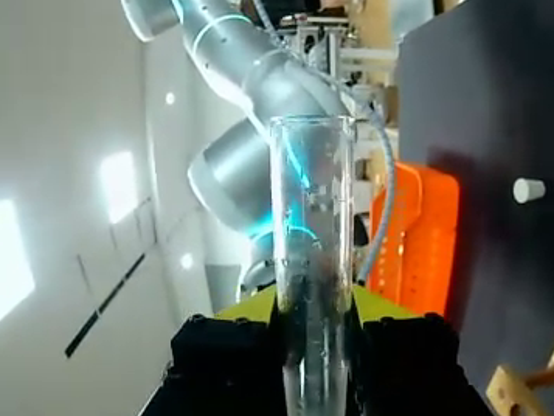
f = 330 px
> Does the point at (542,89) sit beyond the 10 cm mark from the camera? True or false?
True
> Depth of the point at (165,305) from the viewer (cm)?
Around 405.1 cm
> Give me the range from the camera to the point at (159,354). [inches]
Around 140.8 in
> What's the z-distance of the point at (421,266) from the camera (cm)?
Around 40.9 cm
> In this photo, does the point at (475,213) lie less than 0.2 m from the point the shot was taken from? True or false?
False
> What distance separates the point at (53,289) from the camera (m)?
Around 1.903 m
